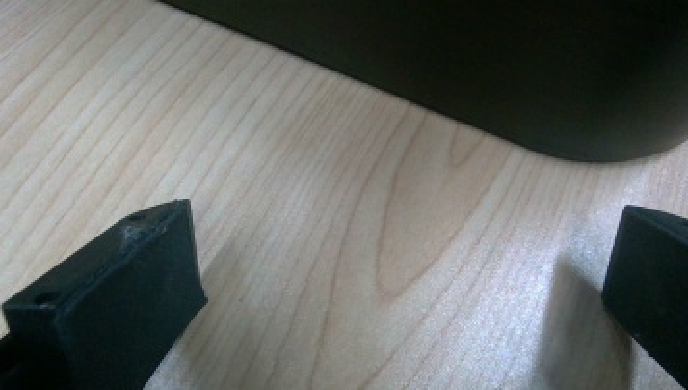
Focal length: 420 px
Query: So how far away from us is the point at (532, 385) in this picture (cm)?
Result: approximately 8.4 centimeters
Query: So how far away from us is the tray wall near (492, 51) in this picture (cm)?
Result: approximately 8.8 centimeters
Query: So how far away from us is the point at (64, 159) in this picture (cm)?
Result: approximately 11.3 centimeters
